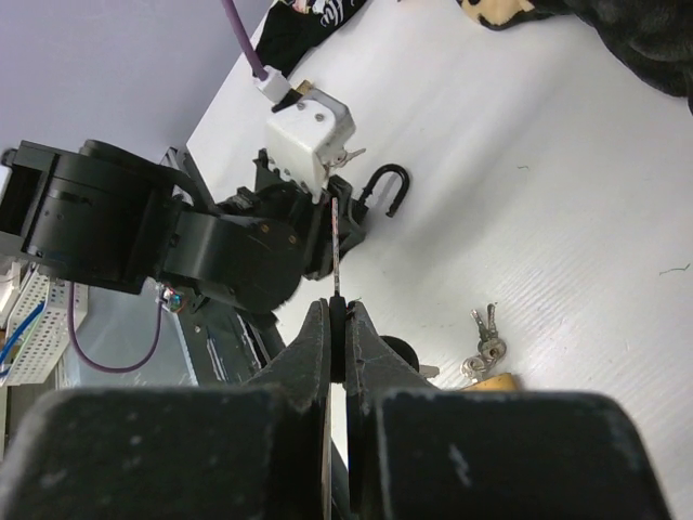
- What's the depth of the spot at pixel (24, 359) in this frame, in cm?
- 91.3 centimeters
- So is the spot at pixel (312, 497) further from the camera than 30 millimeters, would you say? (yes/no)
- yes
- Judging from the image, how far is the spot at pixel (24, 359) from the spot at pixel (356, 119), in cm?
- 90.7 centimeters
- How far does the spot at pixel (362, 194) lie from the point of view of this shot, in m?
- 0.455 meters
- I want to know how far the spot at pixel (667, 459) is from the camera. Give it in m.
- 0.251 meters
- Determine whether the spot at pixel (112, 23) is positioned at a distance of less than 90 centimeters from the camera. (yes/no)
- yes
